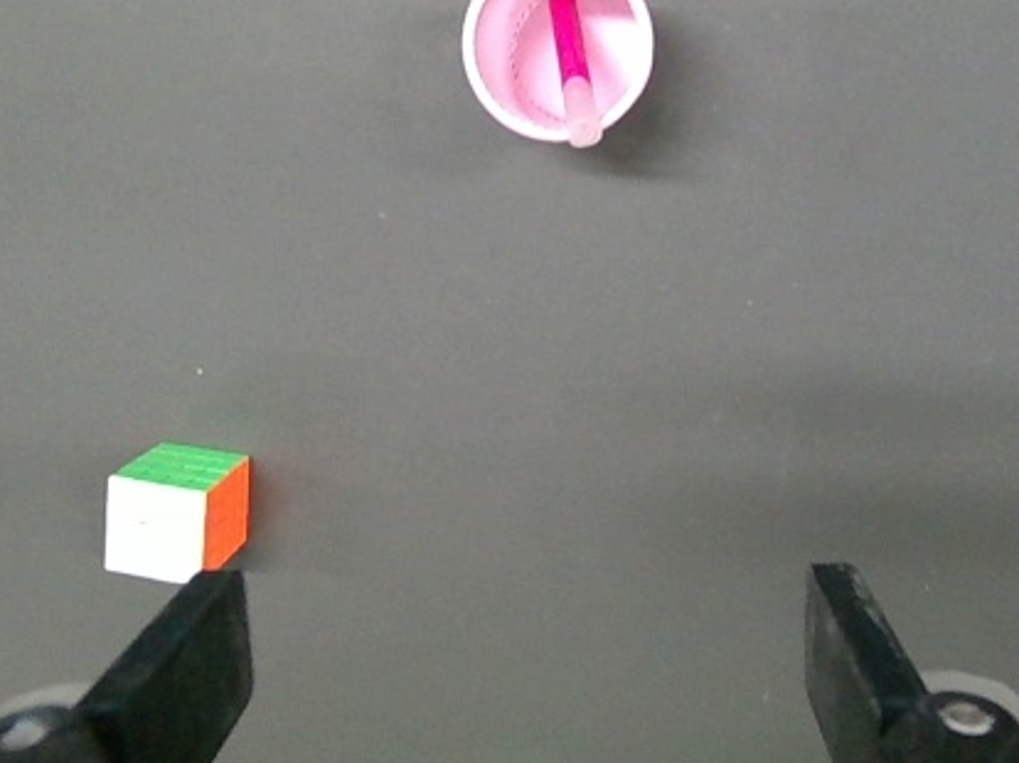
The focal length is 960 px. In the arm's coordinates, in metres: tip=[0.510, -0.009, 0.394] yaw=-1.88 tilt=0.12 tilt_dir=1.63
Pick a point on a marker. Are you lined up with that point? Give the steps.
Marker: at (567, 57)
Going straight down, the gripper lands at: (652, 284)
Error right in the picture ≈ -0.036 m
Error up in the picture ≈ 0.124 m
Picture right, in the arm's axes = (cos(yaw), sin(yaw)) = (cos(-1.88), sin(-1.88)) = (-0.304, -0.953)
Picture up, in the arm's axes = (-sin(yaw), cos(yaw)) = (0.953, -0.304)
Move = error right × picture right + error up × picture up = -0.036 × (-0.304, -0.953) + 0.124 × (0.953, -0.304) = (0.129, -0.003) m
Target = tip + move = (0.510, -0.009) + (0.129, -0.003) = (0.639, -0.012) m
Distance to move = √(0.129² + (-0.003)²) = 0.129 m
Lined up (within 0.02 m)? 0.129 ≥ 0.02, so no
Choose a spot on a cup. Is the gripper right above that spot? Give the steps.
Cup: at (515, 62)
Going straight down, the gripper lands at: (652, 284)
Error right in the picture ≈ -0.074 m
Error up in the picture ≈ 0.127 m
Picture right, in the arm's axes = (cos(yaw), sin(yaw)) = (cos(-1.88), sin(-1.88)) = (-0.304, -0.953)
Picture up, in the arm's axes = (-sin(yaw), cos(yaw)) = (0.953, -0.304)
Move = error right × picture right + error up × picture up = -0.074 × (-0.304, -0.953) + 0.127 × (0.953, -0.304) = (0.144, 0.032) m
Target = tip + move = (0.510, -0.009) + (0.144, 0.032) = (0.654, 0.023) m
Distance to move = √(0.144² + 0.032²) = 0.148 m
Lined up (within 0.02 m)? 0.148 ≥ 0.02, so no
